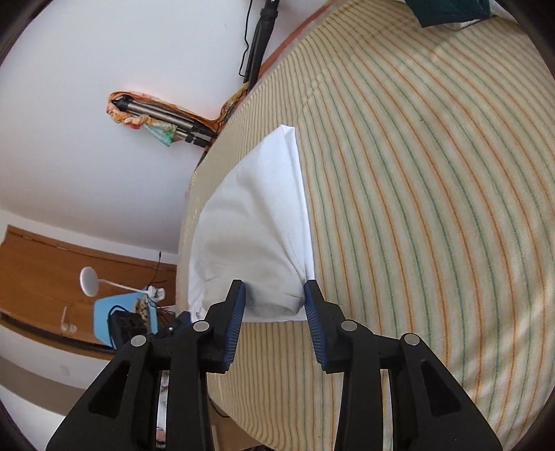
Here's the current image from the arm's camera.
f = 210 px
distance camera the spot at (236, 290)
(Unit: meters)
0.10 meters
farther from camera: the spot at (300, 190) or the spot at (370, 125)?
the spot at (300, 190)
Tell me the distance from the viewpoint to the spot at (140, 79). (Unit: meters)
0.35 meters
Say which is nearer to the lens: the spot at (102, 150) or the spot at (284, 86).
the spot at (284, 86)
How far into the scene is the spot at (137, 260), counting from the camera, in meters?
1.50 meters
